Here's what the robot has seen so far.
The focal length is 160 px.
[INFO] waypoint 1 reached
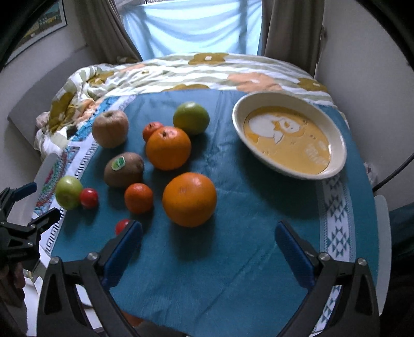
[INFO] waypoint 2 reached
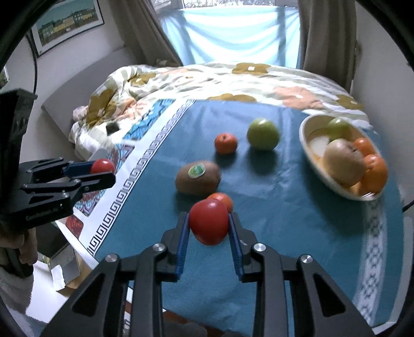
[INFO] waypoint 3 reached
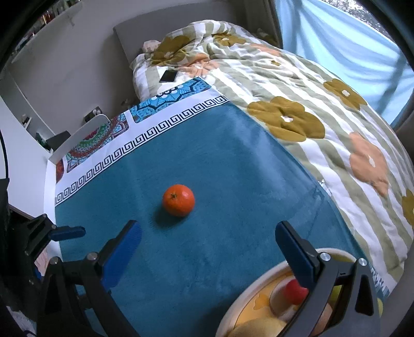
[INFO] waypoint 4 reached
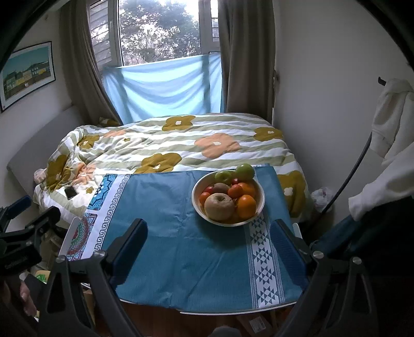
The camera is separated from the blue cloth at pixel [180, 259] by 12.8 in.
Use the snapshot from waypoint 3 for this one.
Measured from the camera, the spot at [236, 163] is 8.6 in away.
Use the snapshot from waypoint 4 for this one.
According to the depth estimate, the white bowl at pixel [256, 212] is 15.2 in from the camera.
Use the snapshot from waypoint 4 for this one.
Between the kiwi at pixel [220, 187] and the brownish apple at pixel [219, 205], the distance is 2.8 in.
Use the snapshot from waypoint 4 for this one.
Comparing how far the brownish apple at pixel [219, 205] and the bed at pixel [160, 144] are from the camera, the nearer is the brownish apple.
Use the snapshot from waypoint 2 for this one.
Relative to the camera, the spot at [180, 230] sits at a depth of 3.6 in.
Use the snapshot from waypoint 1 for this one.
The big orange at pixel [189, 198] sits 5.8 in from the camera.
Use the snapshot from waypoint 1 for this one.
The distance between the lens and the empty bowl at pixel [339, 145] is 7.6 in.
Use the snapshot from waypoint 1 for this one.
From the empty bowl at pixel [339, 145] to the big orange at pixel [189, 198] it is 9.9 in.
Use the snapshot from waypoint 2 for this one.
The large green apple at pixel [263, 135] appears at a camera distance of 8.8 in.
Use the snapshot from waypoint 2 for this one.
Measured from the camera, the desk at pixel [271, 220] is 7.3 in away.
